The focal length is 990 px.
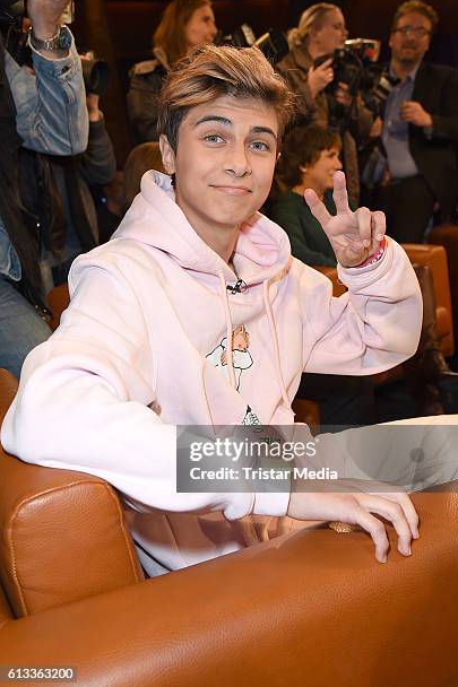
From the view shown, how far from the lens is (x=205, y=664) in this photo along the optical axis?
3.33ft

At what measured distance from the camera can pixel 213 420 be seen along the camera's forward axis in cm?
139

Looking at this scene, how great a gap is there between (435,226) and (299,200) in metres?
1.12

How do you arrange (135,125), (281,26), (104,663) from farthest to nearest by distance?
(281,26) → (135,125) → (104,663)

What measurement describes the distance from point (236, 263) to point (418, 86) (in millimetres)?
2521

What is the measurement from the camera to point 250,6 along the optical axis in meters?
5.18

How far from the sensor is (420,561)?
1.12 metres

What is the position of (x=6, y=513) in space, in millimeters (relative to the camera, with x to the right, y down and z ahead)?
(-235, 179, 1046)

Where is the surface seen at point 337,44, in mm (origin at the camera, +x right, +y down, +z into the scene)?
(373, -1028, 3410)

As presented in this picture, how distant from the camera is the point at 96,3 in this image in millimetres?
4496

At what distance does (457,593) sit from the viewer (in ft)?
3.76

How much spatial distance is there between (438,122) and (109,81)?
1708 millimetres

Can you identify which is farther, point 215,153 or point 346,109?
point 346,109

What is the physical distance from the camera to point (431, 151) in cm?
381

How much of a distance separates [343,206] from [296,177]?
1661mm

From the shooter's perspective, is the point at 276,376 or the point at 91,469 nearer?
the point at 91,469

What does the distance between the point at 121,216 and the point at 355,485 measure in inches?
70.6

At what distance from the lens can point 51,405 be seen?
1103 mm

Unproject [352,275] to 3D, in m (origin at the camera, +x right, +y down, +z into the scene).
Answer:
(0.18, -0.10, 1.48)

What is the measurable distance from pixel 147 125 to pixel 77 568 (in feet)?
7.20

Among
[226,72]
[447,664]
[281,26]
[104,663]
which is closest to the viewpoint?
[104,663]

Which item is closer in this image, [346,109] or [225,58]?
[225,58]

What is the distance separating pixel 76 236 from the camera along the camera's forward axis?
2.40m
